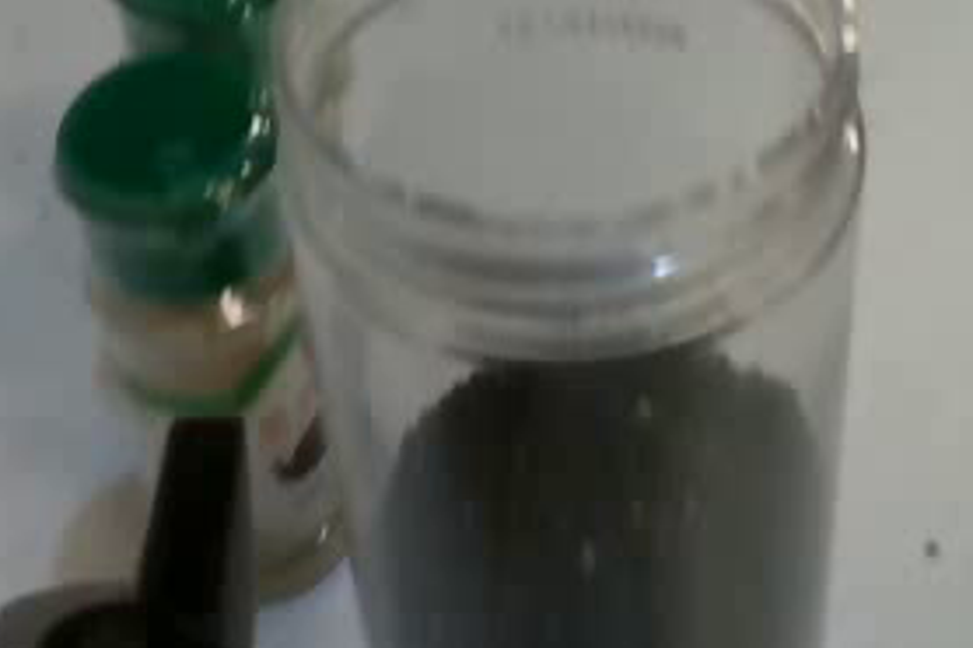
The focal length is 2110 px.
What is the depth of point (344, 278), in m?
0.22
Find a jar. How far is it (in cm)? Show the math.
Position in the image: (568, 57)
Edges: (313, 347), (848, 317)
Size in pixels = √((848 − 313)² + (347 − 317)²) = 536 px
Real size ≈ 5.8 cm
Depth = focal length × real size / size in pixels = 2110 × 5.8 / 536 = 22.8 cm
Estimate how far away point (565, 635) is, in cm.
24.3
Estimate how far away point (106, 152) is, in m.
0.33
